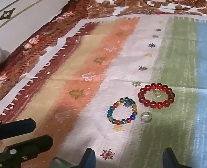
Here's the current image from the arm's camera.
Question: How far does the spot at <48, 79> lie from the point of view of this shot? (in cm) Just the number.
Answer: 49.9

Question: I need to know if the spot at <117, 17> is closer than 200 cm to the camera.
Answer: Yes.

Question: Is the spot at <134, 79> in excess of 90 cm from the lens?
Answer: No.

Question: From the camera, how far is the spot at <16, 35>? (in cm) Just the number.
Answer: 85.0

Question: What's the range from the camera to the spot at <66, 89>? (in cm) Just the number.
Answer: 43.3

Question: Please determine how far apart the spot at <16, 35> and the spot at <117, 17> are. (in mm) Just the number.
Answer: 558

